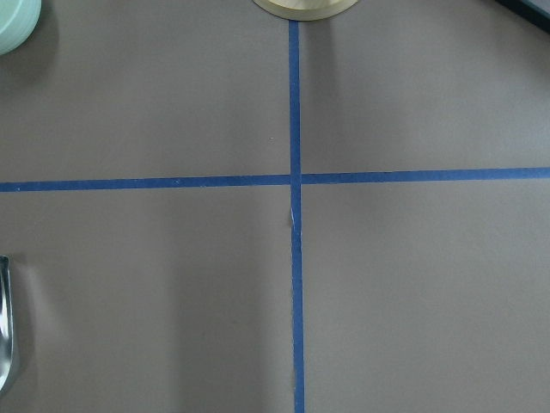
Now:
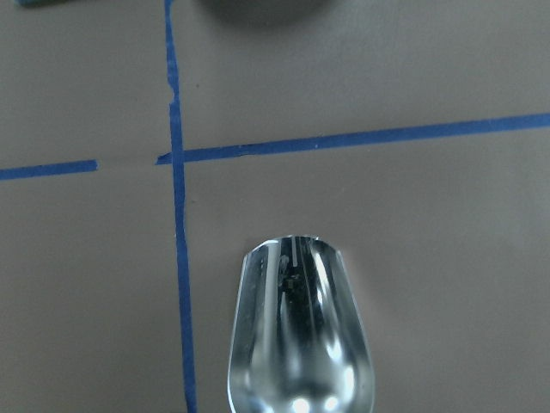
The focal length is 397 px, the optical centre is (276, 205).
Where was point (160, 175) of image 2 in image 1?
out of view
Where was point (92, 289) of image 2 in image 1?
out of view
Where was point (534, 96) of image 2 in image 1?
[168, 165]
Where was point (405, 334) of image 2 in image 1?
[68, 332]
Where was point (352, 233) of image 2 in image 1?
[38, 256]
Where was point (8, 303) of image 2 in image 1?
out of view
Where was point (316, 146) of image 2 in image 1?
[18, 189]
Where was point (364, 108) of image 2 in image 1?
[54, 163]
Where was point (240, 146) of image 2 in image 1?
out of view
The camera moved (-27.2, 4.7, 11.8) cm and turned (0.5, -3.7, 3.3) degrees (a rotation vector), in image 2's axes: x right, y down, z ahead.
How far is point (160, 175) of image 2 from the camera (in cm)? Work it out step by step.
Match in image 1: out of view, so can't triangulate
Depth by eye ≈ 32.9 cm
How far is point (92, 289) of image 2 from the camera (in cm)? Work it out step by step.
Match in image 1: out of view, so can't triangulate
Depth by eye ≈ 33.4 cm
